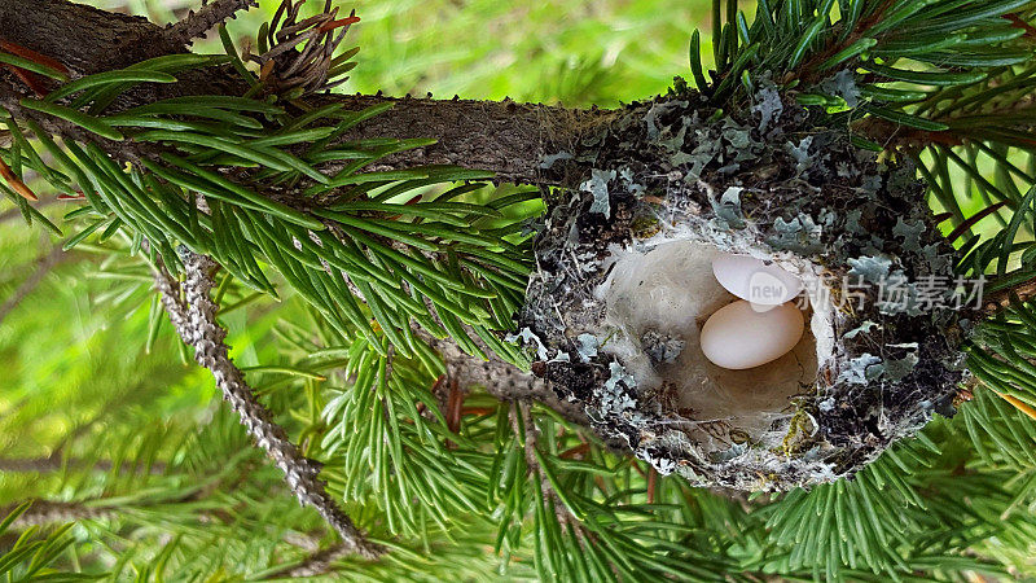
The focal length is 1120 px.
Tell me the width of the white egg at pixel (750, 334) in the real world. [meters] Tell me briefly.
I'd put it at 0.008 m.

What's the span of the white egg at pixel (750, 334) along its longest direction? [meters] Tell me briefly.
around 0.013 m

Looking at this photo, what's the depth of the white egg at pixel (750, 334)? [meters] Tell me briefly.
Maybe 0.135 m.

